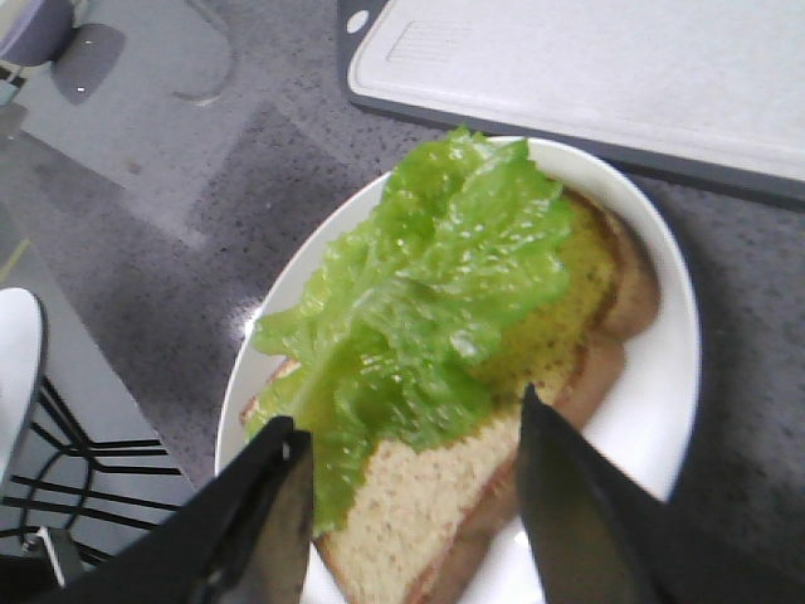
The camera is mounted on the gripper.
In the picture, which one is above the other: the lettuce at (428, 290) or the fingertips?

the lettuce at (428, 290)

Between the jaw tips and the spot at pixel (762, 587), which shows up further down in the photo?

the spot at pixel (762, 587)

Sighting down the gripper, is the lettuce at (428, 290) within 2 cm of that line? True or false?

true

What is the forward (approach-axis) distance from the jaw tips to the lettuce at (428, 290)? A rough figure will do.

8 cm

